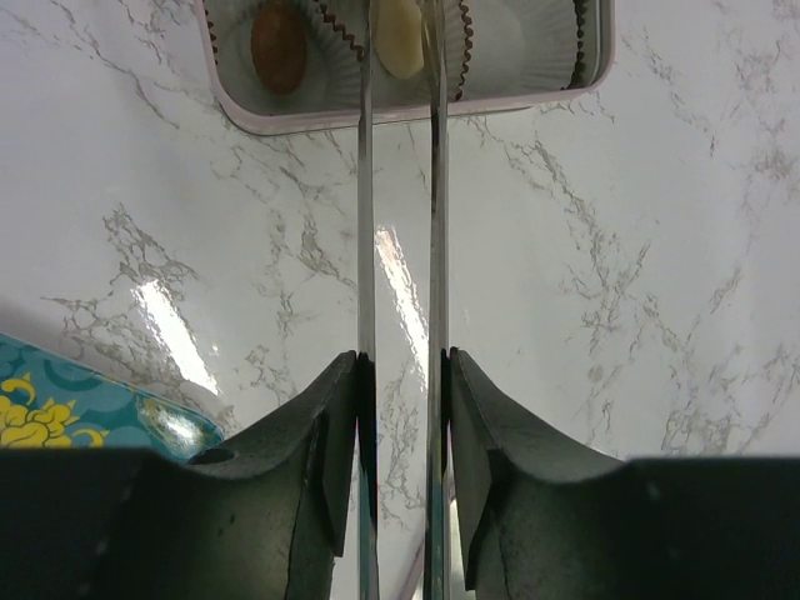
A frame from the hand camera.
1. Please estimate the fingertips' distance from the brown chocolate @ x=279, y=49.
155 mm
2. Sideways adjustment for the teal flowered tray @ x=59, y=403?
167 mm to the left
3. How far from the camera would you say the teal flowered tray @ x=59, y=403 is?
236 mm
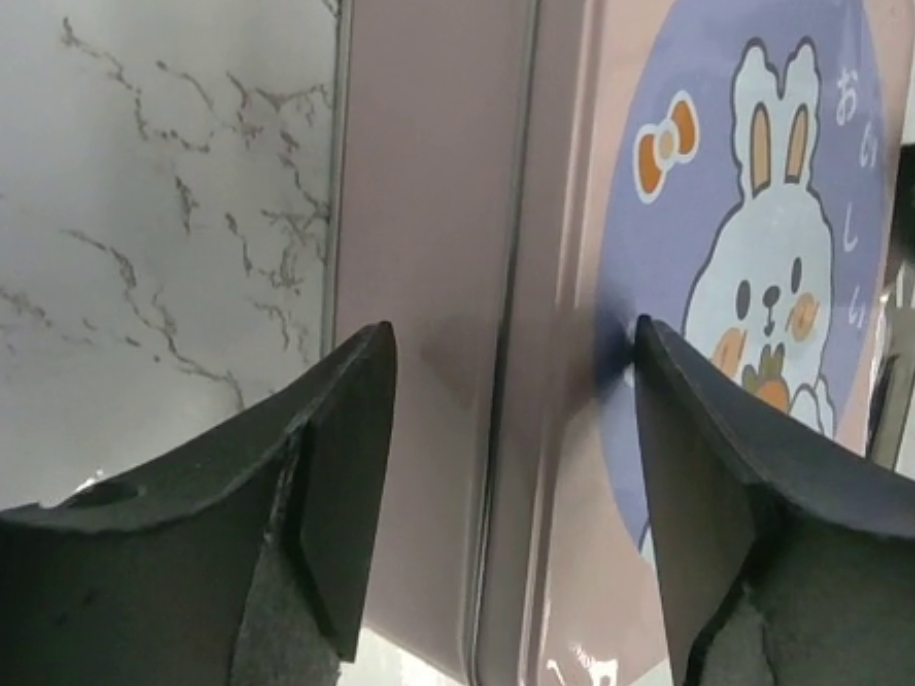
4. Please estimate the fingertips' distance from the lid @ x=724, y=38.
75 mm
5. Sideways adjustment for the pink square tin @ x=623, y=73?
20 mm to the right
6. How far from the camera would you say the pink square tin @ x=623, y=73 is?
138 mm
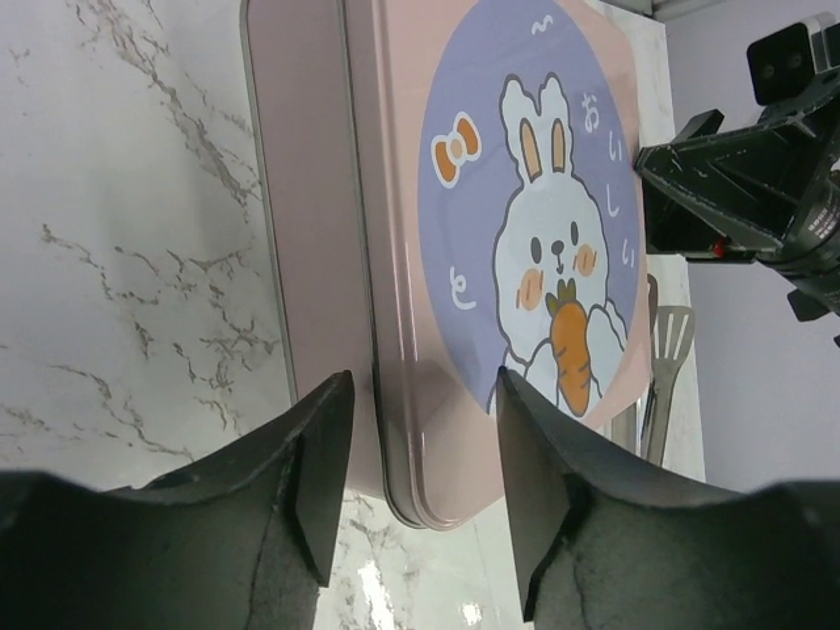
7. Please estimate the fingertips' distance from the pink square tin @ x=450, y=143.
68 mm
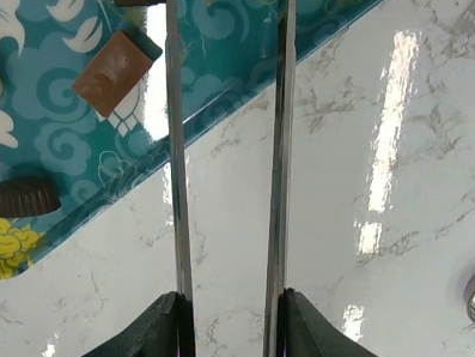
8. Please estimate the fingertips' distance from the brown chocolate @ x=121, y=64.
126 mm
